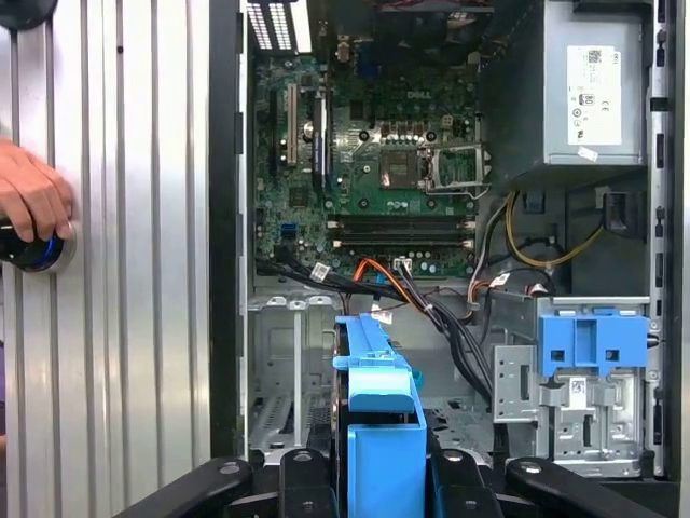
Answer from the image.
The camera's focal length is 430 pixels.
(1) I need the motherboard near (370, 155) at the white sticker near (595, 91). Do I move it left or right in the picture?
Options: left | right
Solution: right
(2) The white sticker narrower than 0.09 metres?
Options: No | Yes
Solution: Yes
